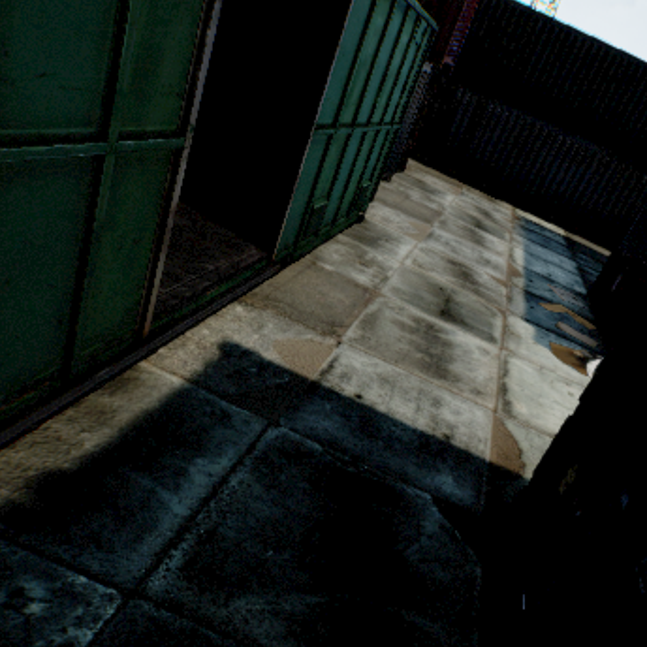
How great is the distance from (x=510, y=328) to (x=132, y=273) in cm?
653

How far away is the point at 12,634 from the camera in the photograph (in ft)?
9.13

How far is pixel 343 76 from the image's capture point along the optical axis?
6906mm

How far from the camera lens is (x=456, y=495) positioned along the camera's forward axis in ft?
15.7

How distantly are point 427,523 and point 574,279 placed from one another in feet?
39.0

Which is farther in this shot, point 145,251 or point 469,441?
point 469,441

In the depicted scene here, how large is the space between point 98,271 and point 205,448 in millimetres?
1377

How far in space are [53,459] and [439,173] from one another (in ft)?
66.8

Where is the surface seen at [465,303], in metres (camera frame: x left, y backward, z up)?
(-2.33, -9.57, 0.29)

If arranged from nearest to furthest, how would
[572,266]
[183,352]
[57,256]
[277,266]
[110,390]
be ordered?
1. [57,256]
2. [110,390]
3. [183,352]
4. [277,266]
5. [572,266]

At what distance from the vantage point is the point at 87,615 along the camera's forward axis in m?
2.96

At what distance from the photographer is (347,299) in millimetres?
7912

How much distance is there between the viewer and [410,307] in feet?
27.9

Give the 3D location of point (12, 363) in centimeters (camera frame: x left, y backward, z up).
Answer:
(164, -348, -24)

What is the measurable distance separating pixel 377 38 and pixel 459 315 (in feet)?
12.4

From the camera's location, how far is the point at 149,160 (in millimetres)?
3950

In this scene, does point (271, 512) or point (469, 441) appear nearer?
point (271, 512)

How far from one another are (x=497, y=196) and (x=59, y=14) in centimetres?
2114

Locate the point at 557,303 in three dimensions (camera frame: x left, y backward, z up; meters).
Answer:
(-4.77, -11.75, 0.38)

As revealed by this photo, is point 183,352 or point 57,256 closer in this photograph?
point 57,256

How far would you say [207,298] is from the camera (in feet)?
18.9

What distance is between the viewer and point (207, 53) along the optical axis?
13.1 feet

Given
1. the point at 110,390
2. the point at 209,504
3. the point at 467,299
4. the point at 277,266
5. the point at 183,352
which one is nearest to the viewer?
the point at 209,504
